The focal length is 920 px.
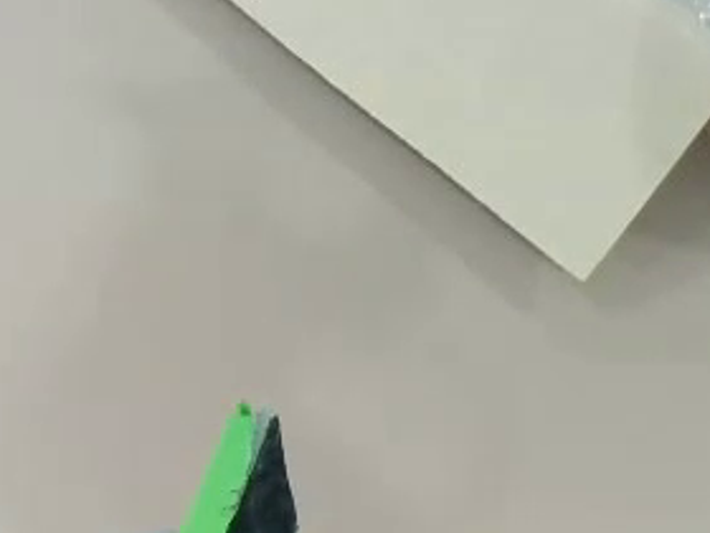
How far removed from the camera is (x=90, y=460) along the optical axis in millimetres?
467

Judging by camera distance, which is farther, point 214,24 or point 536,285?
point 214,24

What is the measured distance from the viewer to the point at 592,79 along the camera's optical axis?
38.5cm

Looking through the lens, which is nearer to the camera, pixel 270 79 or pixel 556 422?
pixel 556 422

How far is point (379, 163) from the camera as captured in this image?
47.1 cm

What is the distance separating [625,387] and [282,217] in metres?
0.193

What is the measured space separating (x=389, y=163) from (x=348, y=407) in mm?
125

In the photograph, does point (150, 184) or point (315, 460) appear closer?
point (315, 460)

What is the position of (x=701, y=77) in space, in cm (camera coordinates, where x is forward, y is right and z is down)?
(36.1, 14.4, -7.9)

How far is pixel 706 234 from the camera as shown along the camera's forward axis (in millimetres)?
442

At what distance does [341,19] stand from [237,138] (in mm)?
89

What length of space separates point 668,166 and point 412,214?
137mm

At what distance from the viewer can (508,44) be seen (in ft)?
1.308

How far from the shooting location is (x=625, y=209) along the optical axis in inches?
15.58

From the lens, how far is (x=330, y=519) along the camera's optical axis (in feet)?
1.465

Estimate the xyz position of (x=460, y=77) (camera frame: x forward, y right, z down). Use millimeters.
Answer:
(416, 48, -87)

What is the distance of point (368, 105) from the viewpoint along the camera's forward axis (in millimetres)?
445

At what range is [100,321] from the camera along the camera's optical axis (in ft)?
1.569

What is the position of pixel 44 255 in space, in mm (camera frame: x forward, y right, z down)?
(489, -171, -4)

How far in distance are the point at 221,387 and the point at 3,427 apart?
12.9 cm

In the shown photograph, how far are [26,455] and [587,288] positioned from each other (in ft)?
1.013
